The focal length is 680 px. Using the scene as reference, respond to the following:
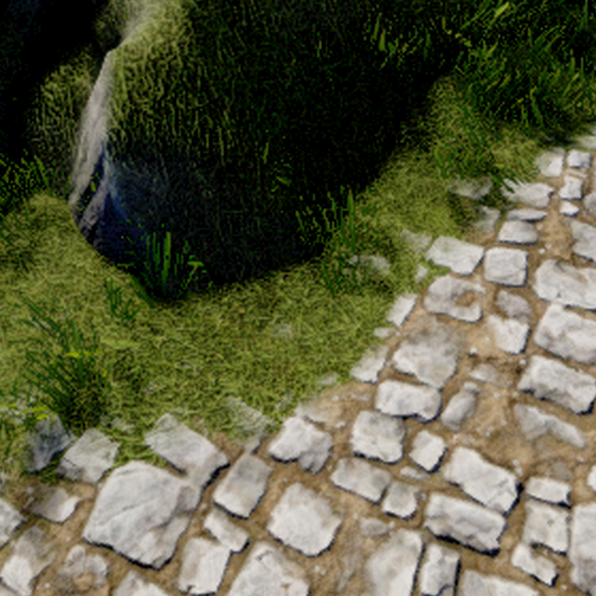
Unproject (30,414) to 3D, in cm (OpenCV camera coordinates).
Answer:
(-141, 57, 403)

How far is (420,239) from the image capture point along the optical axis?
441 centimetres

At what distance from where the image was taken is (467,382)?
378cm

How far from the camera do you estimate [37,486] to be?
3.87 m

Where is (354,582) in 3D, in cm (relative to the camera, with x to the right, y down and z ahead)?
(28, 123, 336)

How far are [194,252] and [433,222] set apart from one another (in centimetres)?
157

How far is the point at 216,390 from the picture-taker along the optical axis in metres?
4.01

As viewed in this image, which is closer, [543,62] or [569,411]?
[569,411]

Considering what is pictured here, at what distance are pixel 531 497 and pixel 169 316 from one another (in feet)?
7.46

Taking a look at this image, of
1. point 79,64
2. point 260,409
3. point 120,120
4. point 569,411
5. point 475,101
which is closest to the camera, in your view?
point 569,411

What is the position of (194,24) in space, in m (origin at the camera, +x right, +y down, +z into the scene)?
(-0.71, -1.89, 4.51)

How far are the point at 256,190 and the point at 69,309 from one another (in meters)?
1.36

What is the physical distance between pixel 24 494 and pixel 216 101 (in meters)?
2.47

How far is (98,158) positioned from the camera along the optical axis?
452cm

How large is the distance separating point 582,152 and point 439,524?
268 cm

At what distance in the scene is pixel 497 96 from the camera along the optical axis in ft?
15.2

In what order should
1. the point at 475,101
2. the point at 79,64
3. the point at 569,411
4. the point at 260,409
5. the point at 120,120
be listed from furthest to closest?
the point at 79,64
the point at 475,101
the point at 120,120
the point at 260,409
the point at 569,411

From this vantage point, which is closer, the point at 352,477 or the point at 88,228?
the point at 352,477

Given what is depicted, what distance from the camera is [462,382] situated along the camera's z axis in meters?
3.78

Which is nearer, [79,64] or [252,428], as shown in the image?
[252,428]

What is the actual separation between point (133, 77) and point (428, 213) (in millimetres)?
2162

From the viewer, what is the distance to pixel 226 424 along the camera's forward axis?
12.8ft

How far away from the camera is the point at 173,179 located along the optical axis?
172 inches
